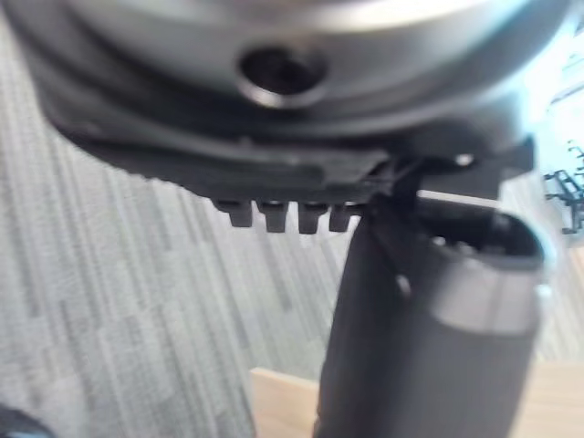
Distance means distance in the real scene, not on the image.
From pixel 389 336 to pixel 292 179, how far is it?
0.126ft

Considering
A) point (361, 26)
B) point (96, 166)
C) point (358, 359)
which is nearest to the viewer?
point (361, 26)

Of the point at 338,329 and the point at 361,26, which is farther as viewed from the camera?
the point at 338,329

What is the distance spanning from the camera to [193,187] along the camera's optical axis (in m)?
0.070

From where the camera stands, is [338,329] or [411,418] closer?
[411,418]

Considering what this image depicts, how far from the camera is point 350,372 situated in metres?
0.060

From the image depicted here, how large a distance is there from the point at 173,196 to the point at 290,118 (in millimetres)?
623

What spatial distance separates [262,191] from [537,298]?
0.198 ft

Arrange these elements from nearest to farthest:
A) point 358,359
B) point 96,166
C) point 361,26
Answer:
point 361,26, point 358,359, point 96,166

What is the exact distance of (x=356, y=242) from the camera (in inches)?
2.68

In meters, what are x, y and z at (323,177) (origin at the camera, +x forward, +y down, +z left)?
(0.062, -0.013, -0.005)

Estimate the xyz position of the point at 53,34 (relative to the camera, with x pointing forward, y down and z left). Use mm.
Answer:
(37, -28, 35)

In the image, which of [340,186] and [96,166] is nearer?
[340,186]

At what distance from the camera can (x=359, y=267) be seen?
63 mm

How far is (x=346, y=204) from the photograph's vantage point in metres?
0.107

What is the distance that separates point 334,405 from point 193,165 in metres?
0.065

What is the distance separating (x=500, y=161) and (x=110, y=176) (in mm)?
640

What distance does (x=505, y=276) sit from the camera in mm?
41

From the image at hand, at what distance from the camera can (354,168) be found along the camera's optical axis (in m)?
0.056

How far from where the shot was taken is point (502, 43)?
0.036 m

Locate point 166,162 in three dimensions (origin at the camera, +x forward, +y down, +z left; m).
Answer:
(0.055, -0.014, 0.028)

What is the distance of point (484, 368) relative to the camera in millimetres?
44
